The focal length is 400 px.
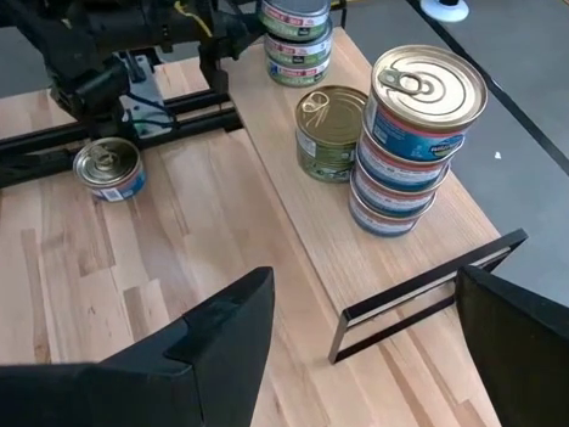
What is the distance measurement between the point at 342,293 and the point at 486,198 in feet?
4.999

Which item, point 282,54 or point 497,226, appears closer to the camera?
point 282,54

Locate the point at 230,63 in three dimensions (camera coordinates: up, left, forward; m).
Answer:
(0.200, 0.070, 0.539)

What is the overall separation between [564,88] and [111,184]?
94.93 inches

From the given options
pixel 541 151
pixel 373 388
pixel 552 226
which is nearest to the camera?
pixel 373 388

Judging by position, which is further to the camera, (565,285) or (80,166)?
(565,285)

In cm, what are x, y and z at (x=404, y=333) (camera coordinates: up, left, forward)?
(-15.5, -15.4, 48.9)

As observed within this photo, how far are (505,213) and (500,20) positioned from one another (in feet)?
4.960

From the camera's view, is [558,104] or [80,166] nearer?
[80,166]

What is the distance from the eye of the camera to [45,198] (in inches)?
23.79

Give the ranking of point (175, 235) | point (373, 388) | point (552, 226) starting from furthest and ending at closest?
point (552, 226) → point (175, 235) → point (373, 388)

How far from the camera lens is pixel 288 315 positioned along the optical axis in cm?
50.6

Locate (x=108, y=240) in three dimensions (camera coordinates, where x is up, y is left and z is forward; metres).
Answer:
(-0.037, 0.236, 0.568)

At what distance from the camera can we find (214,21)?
41.9 centimetres

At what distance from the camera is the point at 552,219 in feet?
5.174

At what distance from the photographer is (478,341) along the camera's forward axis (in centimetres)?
8.8

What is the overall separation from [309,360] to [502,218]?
4.722 ft

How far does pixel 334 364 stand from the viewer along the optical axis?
473 millimetres

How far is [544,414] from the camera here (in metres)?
0.064

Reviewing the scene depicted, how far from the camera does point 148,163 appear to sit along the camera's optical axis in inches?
25.08

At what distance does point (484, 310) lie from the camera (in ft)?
0.274

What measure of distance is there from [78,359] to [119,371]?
1.691ft

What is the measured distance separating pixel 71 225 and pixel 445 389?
53.8cm
